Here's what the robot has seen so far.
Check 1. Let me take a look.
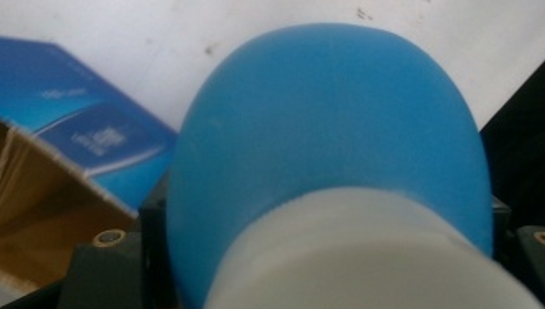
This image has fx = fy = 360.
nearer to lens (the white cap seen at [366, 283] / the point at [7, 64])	the white cap seen at [366, 283]
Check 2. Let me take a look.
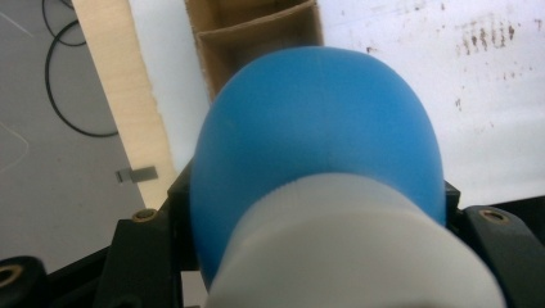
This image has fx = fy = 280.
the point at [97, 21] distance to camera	40 cm
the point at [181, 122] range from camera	42 cm
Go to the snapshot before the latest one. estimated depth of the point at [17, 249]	25 cm
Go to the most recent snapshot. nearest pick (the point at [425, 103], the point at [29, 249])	the point at [425, 103]
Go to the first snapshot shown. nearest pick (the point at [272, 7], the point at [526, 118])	the point at [272, 7]
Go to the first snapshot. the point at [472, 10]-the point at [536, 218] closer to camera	the point at [472, 10]
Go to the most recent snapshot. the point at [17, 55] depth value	105 cm
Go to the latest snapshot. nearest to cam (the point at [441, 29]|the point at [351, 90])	the point at [351, 90]
